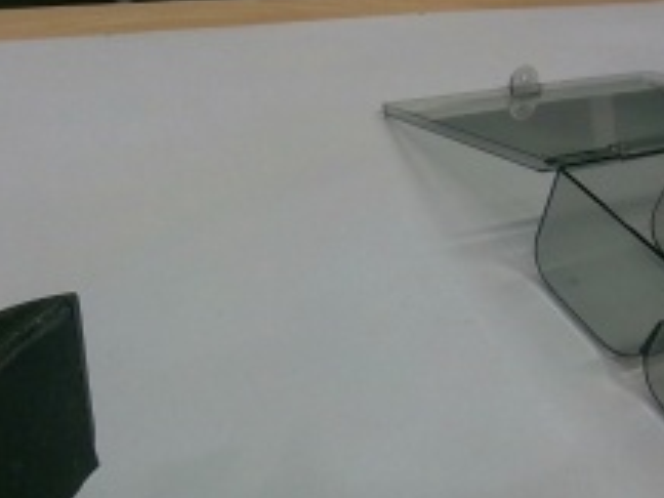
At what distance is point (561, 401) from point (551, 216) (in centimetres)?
6.8

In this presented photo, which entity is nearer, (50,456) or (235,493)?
(50,456)

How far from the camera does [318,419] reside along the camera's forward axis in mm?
193

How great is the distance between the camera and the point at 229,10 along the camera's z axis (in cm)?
47.7

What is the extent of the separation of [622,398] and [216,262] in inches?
5.74

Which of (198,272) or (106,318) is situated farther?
(198,272)

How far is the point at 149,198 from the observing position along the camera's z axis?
0.884 ft

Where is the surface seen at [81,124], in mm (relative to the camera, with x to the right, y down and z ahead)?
(-112, -55, 308)

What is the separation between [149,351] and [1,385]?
0.476ft

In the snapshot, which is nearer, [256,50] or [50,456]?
[50,456]

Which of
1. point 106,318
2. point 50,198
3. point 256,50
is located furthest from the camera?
point 256,50

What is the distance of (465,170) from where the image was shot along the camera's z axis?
0.31 m

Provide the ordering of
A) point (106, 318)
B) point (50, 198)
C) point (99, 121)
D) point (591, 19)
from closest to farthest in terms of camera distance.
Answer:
point (106, 318) < point (50, 198) < point (99, 121) < point (591, 19)

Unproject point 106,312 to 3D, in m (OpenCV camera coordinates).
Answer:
(-0.074, 0.021, 0.220)

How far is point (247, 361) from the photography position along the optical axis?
0.21 m

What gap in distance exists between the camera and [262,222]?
26.4 centimetres

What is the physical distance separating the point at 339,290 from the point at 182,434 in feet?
0.26

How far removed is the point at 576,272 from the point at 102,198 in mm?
181

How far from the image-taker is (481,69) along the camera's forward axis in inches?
15.49

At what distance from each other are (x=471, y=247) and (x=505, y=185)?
52 mm

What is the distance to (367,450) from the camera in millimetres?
187

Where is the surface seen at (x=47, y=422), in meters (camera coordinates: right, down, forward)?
(-0.032, 0.020, 0.075)

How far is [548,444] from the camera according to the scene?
19.2 cm
